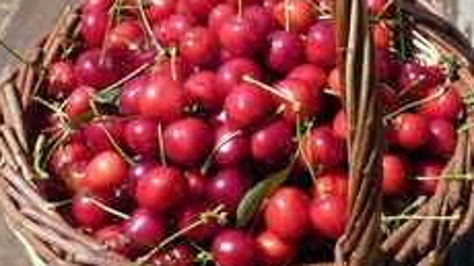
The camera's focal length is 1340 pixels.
the pile of cherries located at (225, 122) range from camera:
652 millimeters
